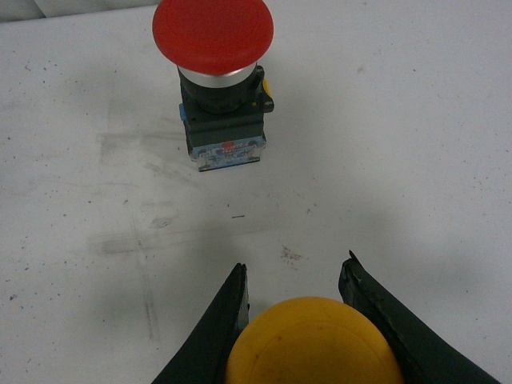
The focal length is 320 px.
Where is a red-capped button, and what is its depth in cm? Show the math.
Pixel: (206, 36)
Opposite edges: (154, 37), (272, 37)
Apparent size = 272 − 154 = 118 px
True size ≈ 3.7 cm
Distance = focal length × true size ÷ apparent size = 320 × 3.7 ÷ 118 = 10.0 cm
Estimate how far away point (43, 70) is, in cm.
18.1
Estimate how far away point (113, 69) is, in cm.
18.4
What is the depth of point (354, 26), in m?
0.205
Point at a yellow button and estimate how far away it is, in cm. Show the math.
Pixel: (308, 340)
Opposite edges: (237, 340), (385, 340)
Apparent size = 385 − 237 = 148 px
True size ≈ 3.1 cm
Distance = focal length × true size ÷ apparent size = 320 × 3.1 ÷ 148 = 6.7 cm
